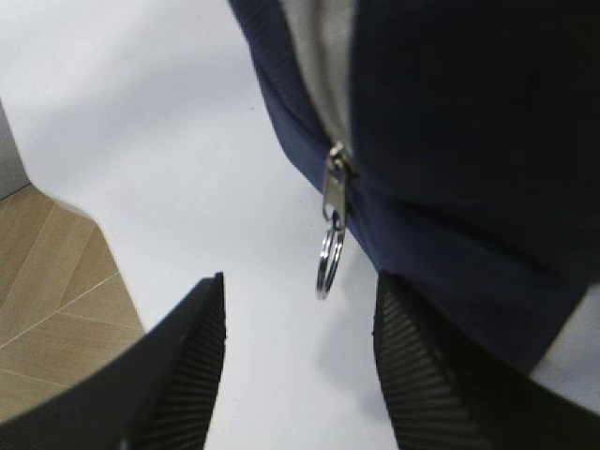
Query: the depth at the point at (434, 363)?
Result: about 7.8cm
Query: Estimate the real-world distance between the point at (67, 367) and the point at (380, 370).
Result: about 111.0cm
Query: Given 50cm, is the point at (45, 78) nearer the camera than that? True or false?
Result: true
